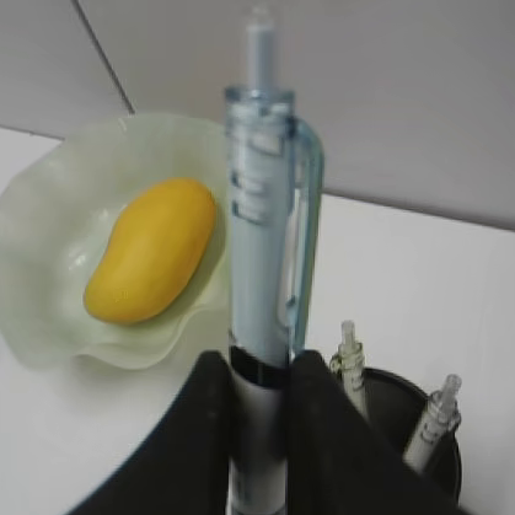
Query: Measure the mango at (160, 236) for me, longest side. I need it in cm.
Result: About 11.2 cm.
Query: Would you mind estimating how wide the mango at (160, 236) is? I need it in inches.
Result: About 2.4 in.
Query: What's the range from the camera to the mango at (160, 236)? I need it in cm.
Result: About 40.3 cm.
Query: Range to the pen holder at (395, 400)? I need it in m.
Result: About 0.268 m.
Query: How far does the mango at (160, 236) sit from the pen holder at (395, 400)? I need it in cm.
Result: About 20.3 cm.
